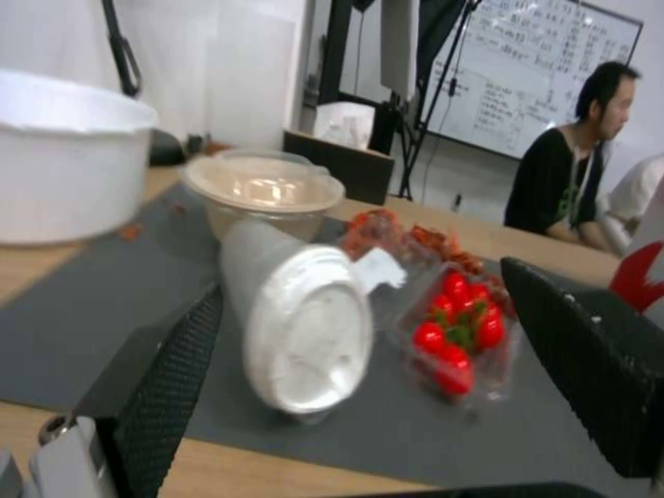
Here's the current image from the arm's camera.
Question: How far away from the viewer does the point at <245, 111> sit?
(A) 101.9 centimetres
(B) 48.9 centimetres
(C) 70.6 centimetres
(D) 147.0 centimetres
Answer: C

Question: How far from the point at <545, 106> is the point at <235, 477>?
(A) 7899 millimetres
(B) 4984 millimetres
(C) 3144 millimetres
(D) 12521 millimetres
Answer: C

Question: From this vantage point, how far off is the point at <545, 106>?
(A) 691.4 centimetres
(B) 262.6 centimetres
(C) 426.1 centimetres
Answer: B

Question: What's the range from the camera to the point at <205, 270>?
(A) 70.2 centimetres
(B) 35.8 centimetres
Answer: B

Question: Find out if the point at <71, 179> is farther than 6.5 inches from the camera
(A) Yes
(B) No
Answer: A

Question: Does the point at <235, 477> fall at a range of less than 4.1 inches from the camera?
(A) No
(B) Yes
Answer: A

